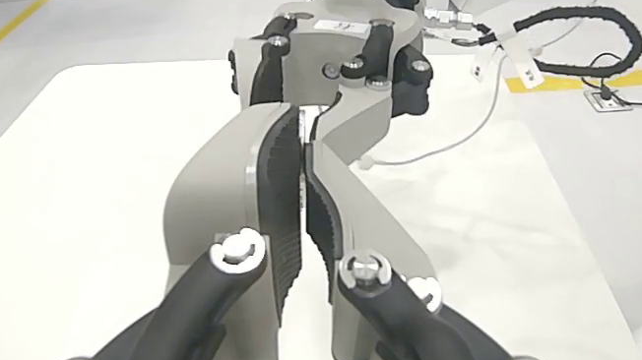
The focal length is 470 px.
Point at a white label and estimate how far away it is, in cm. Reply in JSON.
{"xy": [324, 23], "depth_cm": 23.3}
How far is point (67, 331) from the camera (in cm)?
34.1
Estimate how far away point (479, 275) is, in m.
0.360
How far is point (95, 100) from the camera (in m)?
0.587
